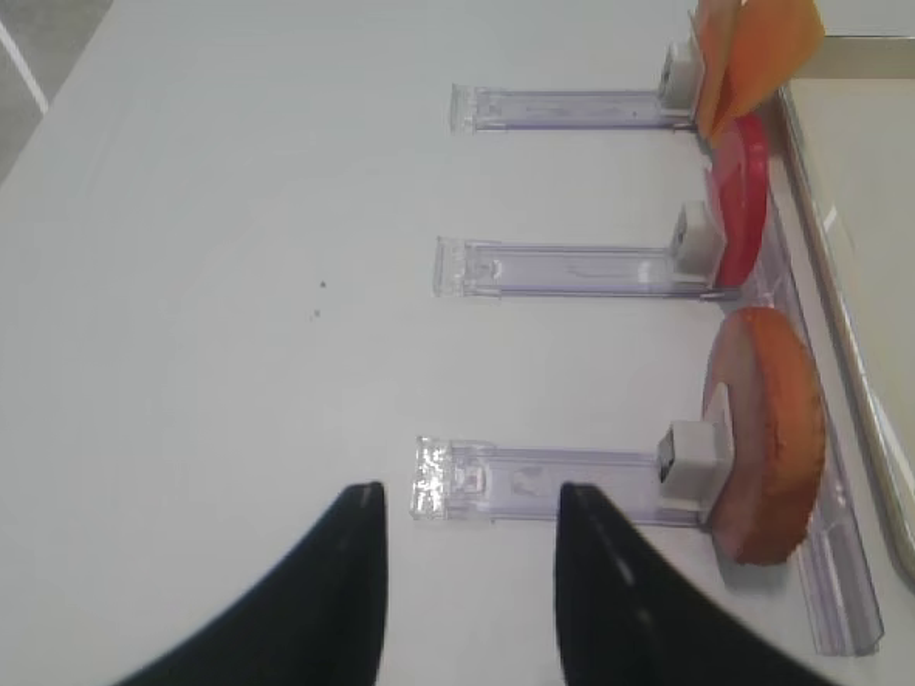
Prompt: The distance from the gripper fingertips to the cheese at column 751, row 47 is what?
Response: 39.3 cm away.

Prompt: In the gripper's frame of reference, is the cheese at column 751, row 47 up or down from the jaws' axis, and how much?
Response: You'd move 6.6 cm up.

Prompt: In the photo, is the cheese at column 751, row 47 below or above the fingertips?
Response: The cheese at column 751, row 47 appears above the fingertips in the photo.

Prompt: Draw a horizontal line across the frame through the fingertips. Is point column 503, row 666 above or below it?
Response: In the frame, point column 503, row 666 is below the fingertips.

